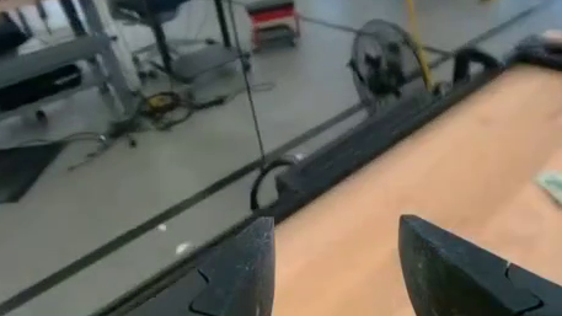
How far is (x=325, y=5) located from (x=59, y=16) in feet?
8.18

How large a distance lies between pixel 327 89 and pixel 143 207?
1403 mm

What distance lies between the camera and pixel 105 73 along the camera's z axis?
2.76 meters

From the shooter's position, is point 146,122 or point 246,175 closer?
point 246,175

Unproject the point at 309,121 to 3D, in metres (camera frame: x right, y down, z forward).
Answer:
(0.169, -0.218, 2.354)

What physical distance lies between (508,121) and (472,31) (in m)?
2.97

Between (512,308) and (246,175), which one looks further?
(246,175)

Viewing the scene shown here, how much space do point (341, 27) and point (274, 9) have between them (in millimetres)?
671

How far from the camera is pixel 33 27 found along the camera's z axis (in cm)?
304.4

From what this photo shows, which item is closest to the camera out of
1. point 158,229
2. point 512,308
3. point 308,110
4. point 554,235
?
point 512,308

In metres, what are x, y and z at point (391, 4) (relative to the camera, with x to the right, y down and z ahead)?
(1.107, -1.535, 3.925)

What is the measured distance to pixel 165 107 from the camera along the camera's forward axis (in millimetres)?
2744

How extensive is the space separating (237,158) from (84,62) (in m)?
1.42

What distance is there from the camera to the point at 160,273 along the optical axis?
39.8 centimetres

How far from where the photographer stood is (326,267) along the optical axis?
39.2 cm

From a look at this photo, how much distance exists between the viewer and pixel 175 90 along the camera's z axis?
9.636 ft

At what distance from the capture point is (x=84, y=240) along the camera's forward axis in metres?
1.80

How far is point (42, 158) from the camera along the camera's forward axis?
8.049 ft

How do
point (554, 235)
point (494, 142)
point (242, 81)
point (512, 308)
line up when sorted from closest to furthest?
point (512, 308)
point (554, 235)
point (494, 142)
point (242, 81)

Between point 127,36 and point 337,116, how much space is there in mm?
2308

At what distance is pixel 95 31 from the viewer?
2.59 metres

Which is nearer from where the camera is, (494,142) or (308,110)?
(494,142)

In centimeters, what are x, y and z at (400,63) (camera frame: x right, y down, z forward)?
(55.6, -44.1, 183.2)
